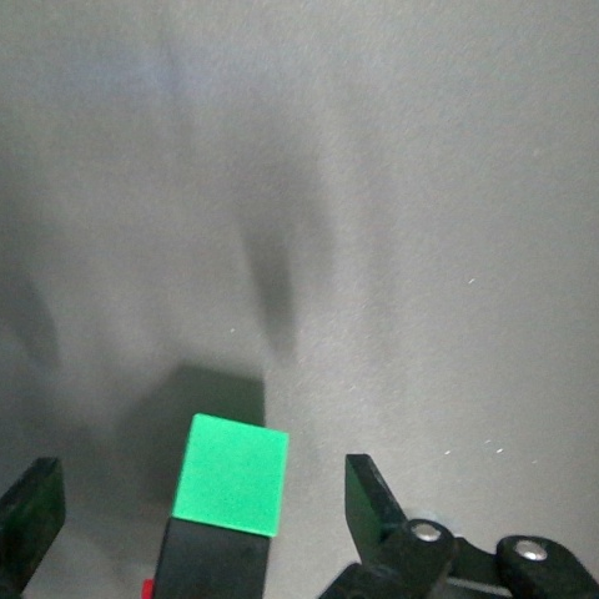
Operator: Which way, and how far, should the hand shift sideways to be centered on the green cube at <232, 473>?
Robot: 9 millimeters to the right.
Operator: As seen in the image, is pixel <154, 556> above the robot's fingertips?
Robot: No.
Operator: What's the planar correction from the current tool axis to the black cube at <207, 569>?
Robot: 2 millimeters to the right; 17 millimeters down.
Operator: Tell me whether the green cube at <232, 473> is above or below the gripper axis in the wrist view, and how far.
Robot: 8 millimeters up.
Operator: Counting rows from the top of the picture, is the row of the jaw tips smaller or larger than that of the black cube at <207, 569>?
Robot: Smaller.
